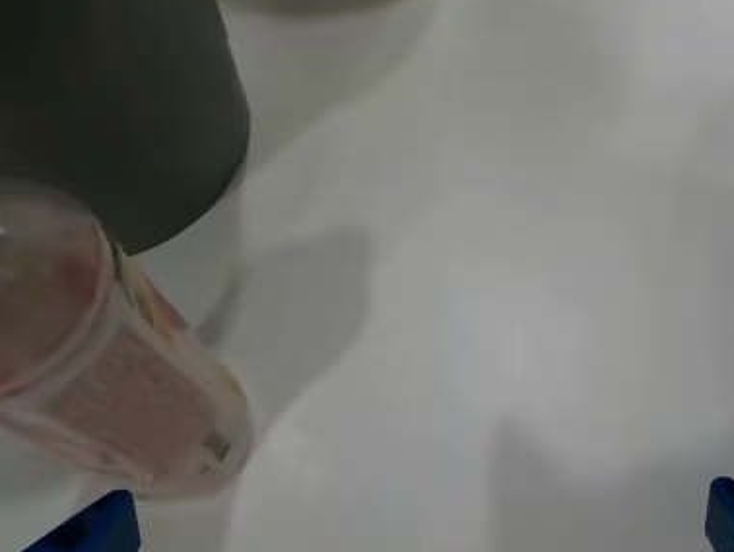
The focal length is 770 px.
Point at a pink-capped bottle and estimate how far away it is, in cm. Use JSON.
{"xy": [55, 333], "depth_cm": 20.6}
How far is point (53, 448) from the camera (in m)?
0.253
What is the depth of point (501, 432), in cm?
33.6
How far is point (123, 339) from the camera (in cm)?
23.2
